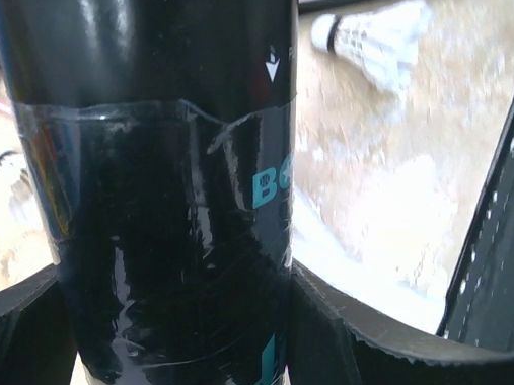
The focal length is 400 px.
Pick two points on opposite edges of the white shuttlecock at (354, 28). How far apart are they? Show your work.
True size ≈ 8.2 cm
Endpoints: (320, 16), (416, 50)
Size in pixels = √((416 - 320)² + (50 - 16)²) = 102 px
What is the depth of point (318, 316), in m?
0.095
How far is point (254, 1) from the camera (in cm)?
7.7
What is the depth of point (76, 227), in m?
0.090
